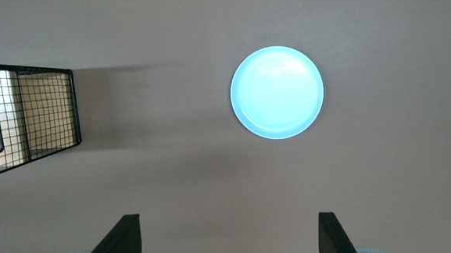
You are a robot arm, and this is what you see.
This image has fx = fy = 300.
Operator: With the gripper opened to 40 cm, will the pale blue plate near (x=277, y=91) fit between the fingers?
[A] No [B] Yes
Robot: B
